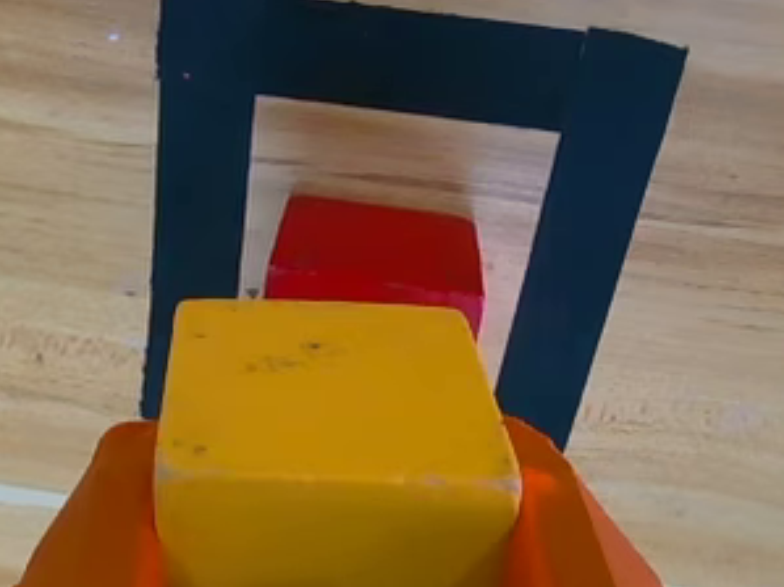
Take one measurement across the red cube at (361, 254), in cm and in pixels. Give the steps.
Physical size ≈ 4.0 cm
Endpoints: (275, 240), (482, 276)
Size in the image = √((482 - 275)² + (276 - 240)²) = 210 px
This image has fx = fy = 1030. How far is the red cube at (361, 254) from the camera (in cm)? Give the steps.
Depth = focal length · physical size / size in the image = 1030 · 4.0 / 210 = 19.6 cm
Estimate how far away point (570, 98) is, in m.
0.204
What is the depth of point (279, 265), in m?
0.190
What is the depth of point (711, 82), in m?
0.199
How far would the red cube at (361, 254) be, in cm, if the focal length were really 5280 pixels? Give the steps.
Depth = focal length · physical size / size in the image = 5280 · 4.0 / 210 = 100.6 cm
